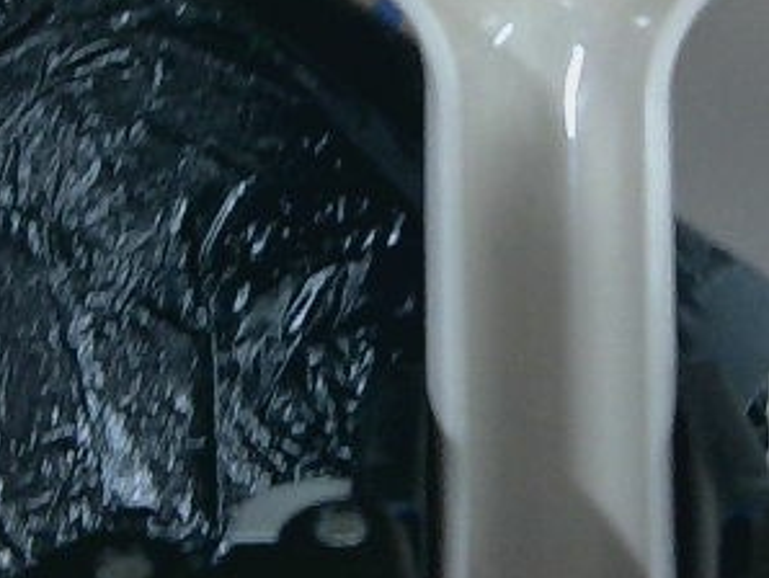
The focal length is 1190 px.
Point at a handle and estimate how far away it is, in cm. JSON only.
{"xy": [550, 52], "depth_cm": 14.5}
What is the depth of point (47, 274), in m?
0.352
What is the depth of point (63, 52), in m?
0.362
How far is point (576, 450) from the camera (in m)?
0.141
